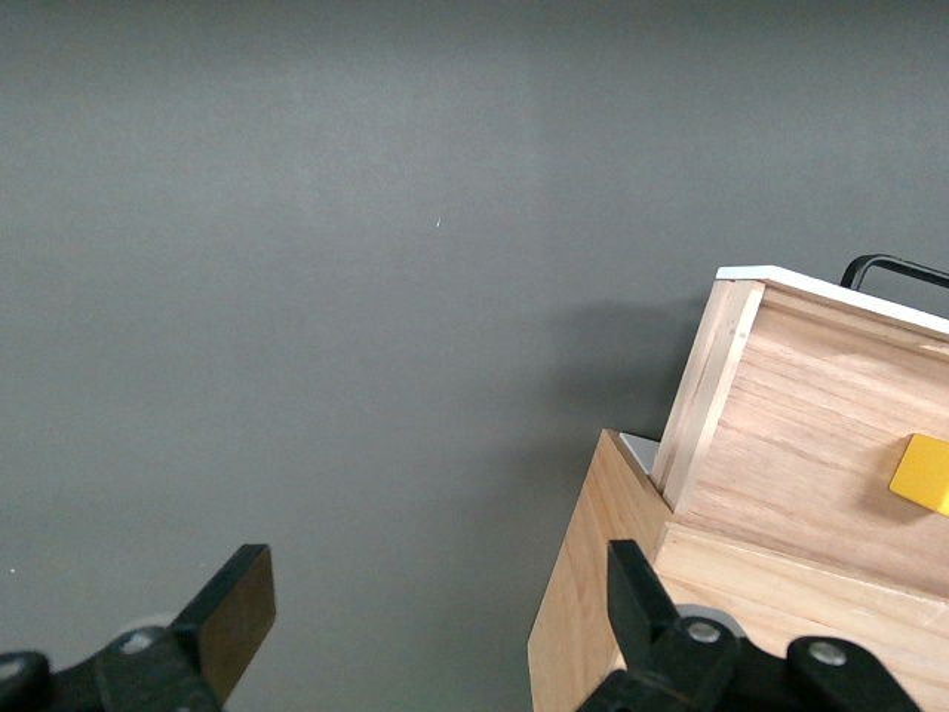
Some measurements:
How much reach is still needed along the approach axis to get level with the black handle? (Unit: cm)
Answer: about 23.8 centimeters
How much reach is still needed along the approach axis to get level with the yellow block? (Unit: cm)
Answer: about 25.2 centimeters
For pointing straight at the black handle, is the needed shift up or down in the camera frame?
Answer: up
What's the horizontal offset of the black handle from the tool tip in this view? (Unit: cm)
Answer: 26.8 centimeters to the right
